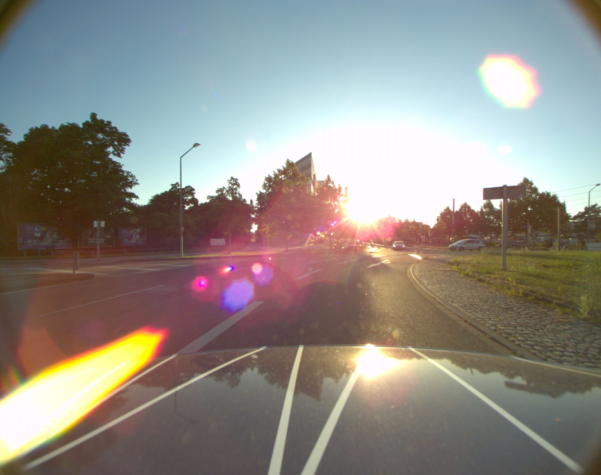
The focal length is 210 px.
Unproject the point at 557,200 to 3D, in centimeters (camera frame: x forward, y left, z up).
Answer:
(4283, -5186, 793)

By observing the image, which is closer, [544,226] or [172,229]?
[172,229]

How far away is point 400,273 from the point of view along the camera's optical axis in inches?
390

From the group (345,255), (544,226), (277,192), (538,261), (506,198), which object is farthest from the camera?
(544,226)

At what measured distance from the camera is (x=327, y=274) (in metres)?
9.80

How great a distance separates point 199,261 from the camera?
18211mm

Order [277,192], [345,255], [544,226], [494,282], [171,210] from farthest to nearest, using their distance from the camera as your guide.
[544,226] → [171,210] → [277,192] → [345,255] → [494,282]

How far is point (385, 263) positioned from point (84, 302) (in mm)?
14137

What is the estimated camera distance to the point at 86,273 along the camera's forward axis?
38.5ft

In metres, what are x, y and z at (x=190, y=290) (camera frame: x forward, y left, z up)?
(7.19, 3.77, -1.71)

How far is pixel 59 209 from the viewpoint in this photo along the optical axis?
2242 centimetres

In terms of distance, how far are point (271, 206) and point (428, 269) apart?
66.1 feet

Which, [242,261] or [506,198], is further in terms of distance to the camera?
[242,261]

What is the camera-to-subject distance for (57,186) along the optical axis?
68.3ft

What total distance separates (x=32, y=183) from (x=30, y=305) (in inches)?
1023

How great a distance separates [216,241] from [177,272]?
36.8 metres

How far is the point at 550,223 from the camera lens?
43.5 meters

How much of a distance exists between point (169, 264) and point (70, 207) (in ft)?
57.0

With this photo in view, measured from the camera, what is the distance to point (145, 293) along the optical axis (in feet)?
22.4

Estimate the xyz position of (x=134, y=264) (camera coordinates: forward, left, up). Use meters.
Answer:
(16.12, 12.75, -1.87)

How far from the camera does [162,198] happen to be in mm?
43547

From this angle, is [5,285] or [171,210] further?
[171,210]

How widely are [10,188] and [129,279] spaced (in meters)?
27.7
